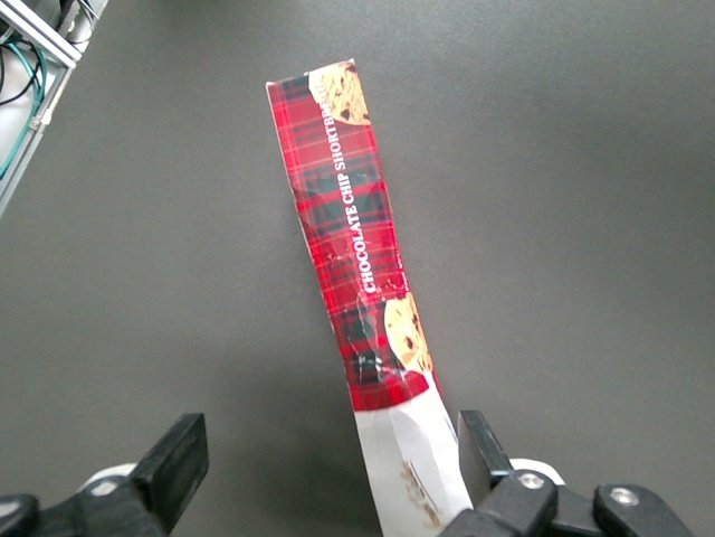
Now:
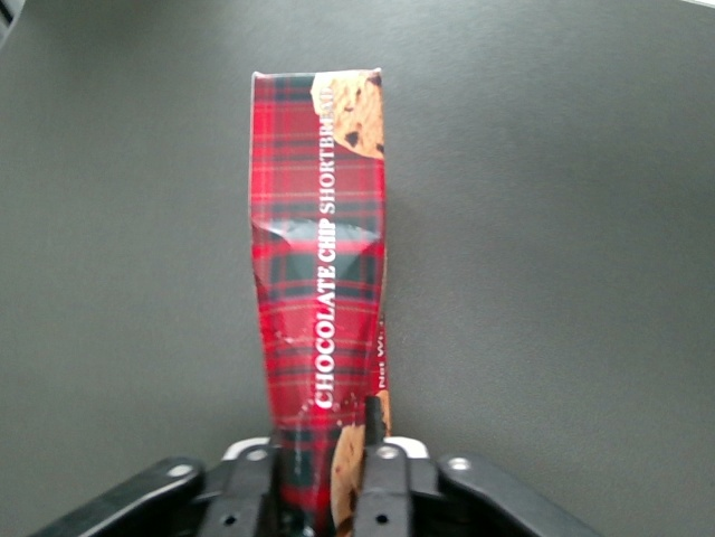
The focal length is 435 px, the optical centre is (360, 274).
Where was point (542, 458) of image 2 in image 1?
[528, 349]
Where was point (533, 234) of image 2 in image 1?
[537, 185]
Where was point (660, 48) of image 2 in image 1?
[661, 31]
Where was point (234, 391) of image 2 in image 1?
[305, 293]
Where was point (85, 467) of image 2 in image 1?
[199, 341]
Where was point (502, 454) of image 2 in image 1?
[499, 345]
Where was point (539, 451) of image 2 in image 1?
[526, 344]
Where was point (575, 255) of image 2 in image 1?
[569, 203]
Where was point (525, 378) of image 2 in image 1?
[521, 293]
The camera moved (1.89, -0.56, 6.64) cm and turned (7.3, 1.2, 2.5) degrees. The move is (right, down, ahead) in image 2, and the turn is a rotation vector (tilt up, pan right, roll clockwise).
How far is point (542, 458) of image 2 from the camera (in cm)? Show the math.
Match in image 1: (528, 349)
Lens distortion: small
Corrected for the turn = (528, 349) rotated by (-7.3, -1.2, -2.5) degrees = (527, 399)
Parallax in y = 399 - 458 = -59 px
Pixels from centre = 399 - 274 = 125 px
Depth = (focal length * move down - pixels from centre * move ahead) / parallax = (435 * (-0.56) - 125 * 6.64) / (-59) = (-243.6 - 830) / (-59) = -1073.6 / (-59) = 18.2 cm
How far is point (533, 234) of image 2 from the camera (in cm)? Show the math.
Match in image 1: (537, 185)
Lens distortion: small
Corrected for the turn = (537, 185) rotated by (-7.3, -1.2, -2.5) degrees = (521, 235)
Parallax in x = 521 - 533 = -12 px
Pixels from centre = 521 - 360 = 161 px
Depth = (focal length * move right - pixels from centre * move ahead) / parallax = (435 * 1.89 - 161 * 6.64) / (-12) = (822.15 - 1069.04) / (-12) = -246.89 / (-12) = 20.6 cm
